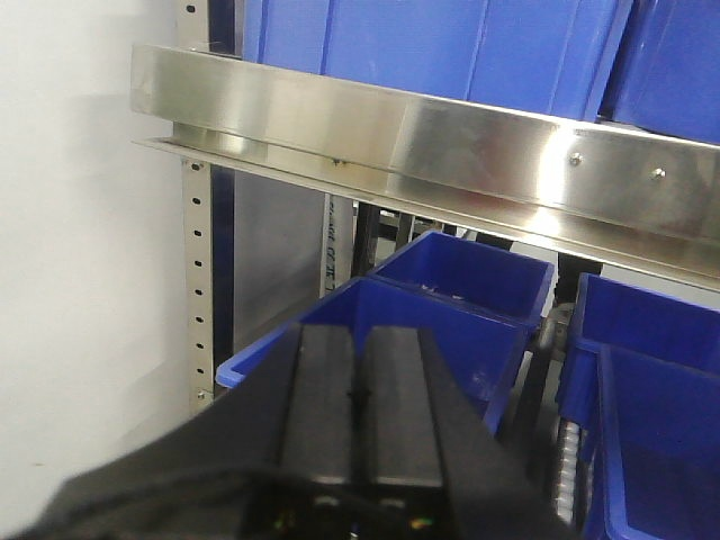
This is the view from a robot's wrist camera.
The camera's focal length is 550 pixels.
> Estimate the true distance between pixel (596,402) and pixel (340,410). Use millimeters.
889 millimeters
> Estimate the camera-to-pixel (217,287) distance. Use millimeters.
817 millimeters
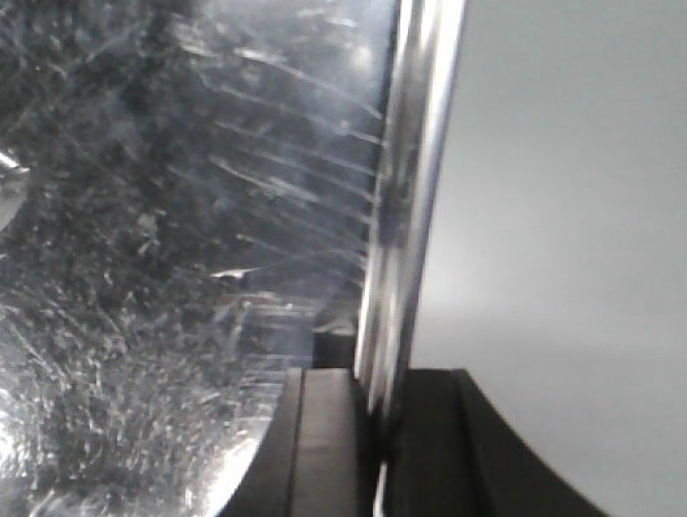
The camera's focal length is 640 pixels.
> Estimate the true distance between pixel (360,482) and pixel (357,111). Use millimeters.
76 millimeters
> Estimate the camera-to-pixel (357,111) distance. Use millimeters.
131 millimeters
